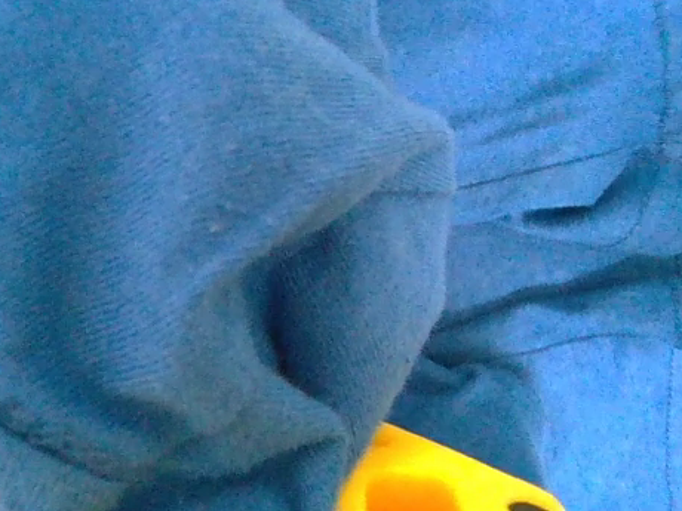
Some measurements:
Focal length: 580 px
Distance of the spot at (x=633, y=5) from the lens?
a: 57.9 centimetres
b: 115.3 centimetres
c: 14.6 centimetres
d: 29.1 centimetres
c
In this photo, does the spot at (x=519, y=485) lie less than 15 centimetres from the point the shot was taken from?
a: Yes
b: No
a
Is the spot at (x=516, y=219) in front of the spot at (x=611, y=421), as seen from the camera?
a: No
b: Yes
b
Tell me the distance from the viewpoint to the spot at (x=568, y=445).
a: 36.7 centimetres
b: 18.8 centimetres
b
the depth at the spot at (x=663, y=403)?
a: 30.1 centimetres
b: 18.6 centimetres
b
